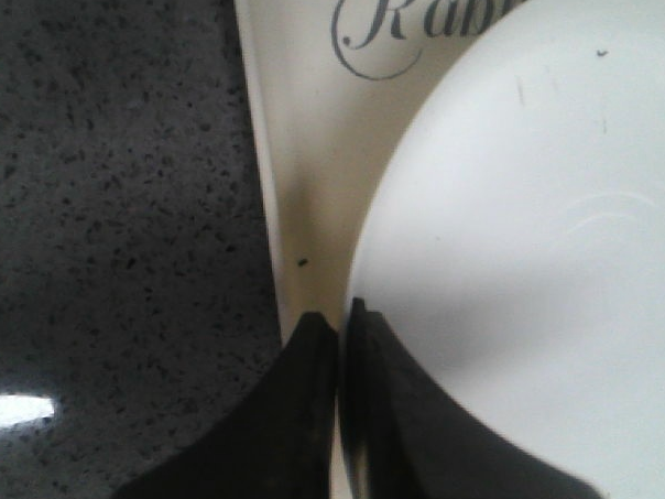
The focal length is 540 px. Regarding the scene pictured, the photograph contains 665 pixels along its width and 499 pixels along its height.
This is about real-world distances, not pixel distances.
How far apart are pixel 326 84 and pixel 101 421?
107mm

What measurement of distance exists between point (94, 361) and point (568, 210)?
0.139 metres

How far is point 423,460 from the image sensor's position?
0.065 metres

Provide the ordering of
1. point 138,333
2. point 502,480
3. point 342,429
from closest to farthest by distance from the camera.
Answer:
1. point 502,480
2. point 342,429
3. point 138,333

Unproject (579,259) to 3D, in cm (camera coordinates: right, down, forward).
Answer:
(7.5, 0.3, 16.5)

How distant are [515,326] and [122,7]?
0.460ft

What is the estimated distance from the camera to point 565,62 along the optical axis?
15.4cm

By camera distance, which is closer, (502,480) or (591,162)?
(502,480)

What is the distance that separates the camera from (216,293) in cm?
14.9

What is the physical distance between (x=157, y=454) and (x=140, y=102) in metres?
0.093

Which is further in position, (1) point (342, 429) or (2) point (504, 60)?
(2) point (504, 60)

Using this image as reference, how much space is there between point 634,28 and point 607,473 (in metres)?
0.140

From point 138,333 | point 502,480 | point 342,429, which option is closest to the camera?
point 502,480

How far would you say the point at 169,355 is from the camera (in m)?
0.146

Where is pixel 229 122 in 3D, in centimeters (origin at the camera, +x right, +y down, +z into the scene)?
(-2.8, -3.5, 14.8)

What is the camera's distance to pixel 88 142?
0.138m

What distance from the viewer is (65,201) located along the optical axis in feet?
0.451

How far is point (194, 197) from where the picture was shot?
0.147 metres

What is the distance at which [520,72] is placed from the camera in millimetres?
151

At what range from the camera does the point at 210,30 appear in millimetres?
144

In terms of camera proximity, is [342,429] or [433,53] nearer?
[342,429]

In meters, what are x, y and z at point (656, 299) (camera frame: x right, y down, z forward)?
(0.104, 0.016, 0.175)

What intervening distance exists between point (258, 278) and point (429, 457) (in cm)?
9.3
